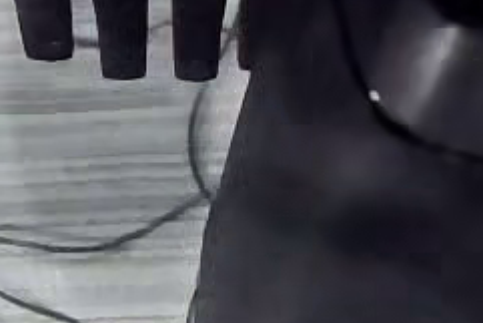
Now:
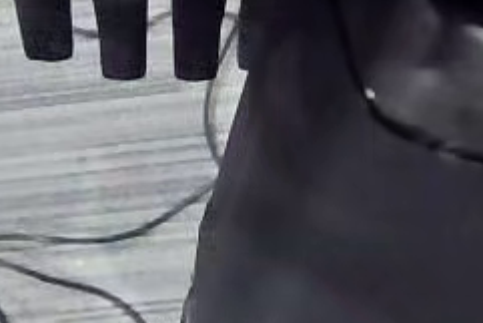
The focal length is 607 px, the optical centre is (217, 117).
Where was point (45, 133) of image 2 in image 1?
[32, 140]
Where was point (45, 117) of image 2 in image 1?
[32, 123]
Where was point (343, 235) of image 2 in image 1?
on the gripper
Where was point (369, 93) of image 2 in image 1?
on the gripper
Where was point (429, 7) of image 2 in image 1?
on the gripper
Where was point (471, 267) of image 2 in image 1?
on the gripper
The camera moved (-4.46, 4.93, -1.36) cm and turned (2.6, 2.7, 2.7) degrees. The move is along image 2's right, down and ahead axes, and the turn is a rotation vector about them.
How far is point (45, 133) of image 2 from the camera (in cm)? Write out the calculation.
In image 1: (32, 140)
Lens distortion: small
With the camera's turn undone = (32, 140) rotated by (-2.6, -2.7, -2.7) degrees = (2, 178)
Parallax in y = 178 − 133 = 45 px
Pixels from centre = 178 − 117 = 61 px
Depth = (focal length × move down − pixels from centre × move ahead) ÷ parallax = (607 × 4.93 − 61 × (-1.36)) ÷ 45 = (2992.51 − (-82.96)) ÷ 45 = 3075.47 ÷ 45 = 68.3 cm
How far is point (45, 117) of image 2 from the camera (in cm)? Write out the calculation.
In image 1: (32, 123)
Lens distortion: small
With the camera's turn undone = (32, 123) rotated by (-2.6, -2.7, -2.7) degrees = (1, 160)
Parallax in x = 1 − 45 = -44 px
Pixels from centre = 1 − 217 = -216 px
Depth = (focal length × move right − pixels from centre × move ahead) ÷ parallax = (607 × (-4.46) − (-216) × (-1.36)) ÷ (-44) = (-2707.22 − 293.76) ÷ (-44) = -3000.98 ÷ (-44) = 68.2 cm
